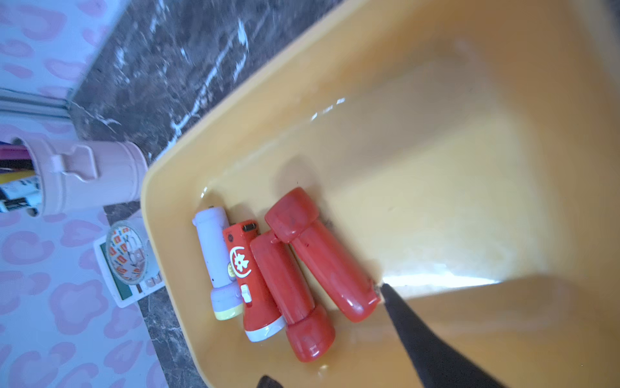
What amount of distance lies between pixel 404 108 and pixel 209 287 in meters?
0.281

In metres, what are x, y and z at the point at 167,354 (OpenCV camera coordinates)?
(-0.281, 0.302, 0.437)

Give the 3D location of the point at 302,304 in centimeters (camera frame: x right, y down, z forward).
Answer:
(-0.4, 10.2, 21.4)

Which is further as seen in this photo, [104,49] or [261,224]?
[104,49]

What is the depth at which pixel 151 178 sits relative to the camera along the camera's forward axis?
221 mm

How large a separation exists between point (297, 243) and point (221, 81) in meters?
0.205

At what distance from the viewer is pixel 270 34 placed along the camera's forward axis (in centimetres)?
24.2

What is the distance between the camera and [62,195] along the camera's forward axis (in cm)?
26.9

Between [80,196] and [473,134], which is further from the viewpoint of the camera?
[80,196]

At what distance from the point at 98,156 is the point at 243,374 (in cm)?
32.9

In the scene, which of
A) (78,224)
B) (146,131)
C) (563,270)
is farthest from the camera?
(78,224)

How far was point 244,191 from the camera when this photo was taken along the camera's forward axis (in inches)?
9.88

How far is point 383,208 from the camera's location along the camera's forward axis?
0.198 m

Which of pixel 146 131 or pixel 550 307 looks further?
pixel 146 131

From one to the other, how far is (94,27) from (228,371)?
1.785 ft

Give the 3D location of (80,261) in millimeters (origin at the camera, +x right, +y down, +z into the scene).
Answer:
(-451, 126, 433)

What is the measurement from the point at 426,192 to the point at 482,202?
0.041 metres

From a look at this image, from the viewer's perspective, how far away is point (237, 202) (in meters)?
0.255

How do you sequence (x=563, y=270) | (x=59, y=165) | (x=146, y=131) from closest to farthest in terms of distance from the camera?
1. (x=563, y=270)
2. (x=59, y=165)
3. (x=146, y=131)

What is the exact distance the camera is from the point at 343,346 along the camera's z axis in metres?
0.214

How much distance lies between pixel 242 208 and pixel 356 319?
159 mm

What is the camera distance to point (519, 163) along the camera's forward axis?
16.6cm

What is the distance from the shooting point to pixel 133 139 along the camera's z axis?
1.091ft
